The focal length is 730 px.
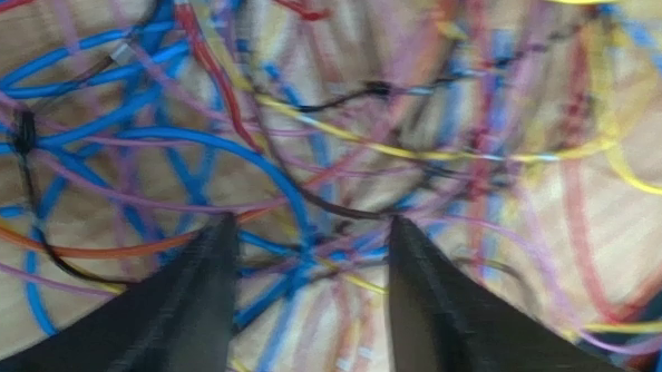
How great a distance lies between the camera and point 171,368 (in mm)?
80

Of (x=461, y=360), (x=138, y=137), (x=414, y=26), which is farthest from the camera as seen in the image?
(x=414, y=26)

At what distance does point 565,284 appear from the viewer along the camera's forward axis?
0.210 metres

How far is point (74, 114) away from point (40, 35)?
0.053ft

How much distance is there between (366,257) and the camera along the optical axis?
17.5cm

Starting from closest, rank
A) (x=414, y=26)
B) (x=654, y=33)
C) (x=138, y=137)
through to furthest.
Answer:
(x=138, y=137)
(x=414, y=26)
(x=654, y=33)

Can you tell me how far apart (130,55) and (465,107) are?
8.0cm

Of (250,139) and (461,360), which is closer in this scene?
(461,360)

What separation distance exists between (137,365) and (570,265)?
0.160 metres

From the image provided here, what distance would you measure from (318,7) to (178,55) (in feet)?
0.102

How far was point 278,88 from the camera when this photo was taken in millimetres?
153

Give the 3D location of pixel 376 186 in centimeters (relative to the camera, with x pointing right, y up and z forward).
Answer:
(1.0, 0.0, 17.0)

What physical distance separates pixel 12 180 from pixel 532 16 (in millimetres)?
123

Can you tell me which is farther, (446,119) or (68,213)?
(446,119)

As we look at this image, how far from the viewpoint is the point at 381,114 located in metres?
0.164

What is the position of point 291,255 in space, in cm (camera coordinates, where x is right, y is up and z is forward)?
(-0.9, -1.6, 16.6)

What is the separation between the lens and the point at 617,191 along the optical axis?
8.22 inches

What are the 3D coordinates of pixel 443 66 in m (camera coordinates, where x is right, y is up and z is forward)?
(0.026, 0.028, 0.167)

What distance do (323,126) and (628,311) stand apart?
127 millimetres

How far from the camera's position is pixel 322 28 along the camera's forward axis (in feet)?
0.500

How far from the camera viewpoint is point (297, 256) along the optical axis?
0.166 metres

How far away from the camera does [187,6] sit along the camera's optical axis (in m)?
0.139

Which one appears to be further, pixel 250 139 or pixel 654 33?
pixel 654 33
